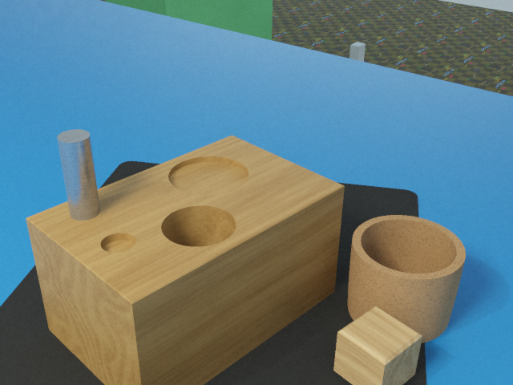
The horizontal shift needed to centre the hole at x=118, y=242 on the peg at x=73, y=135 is 3.1 cm.
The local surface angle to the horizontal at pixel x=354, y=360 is 90 degrees.
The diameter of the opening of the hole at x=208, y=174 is 4.2 cm.
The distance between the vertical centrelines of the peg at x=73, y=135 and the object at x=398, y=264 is 15.7 cm.
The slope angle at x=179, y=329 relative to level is 90 degrees.
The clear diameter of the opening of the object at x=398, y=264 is 4.8 cm.
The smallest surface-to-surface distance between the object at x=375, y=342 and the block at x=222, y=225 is 3.8 cm.
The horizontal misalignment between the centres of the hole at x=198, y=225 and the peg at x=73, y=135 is 5.4 cm.
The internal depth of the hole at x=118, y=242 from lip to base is 0.4 cm.
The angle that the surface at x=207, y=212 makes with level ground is 90 degrees.
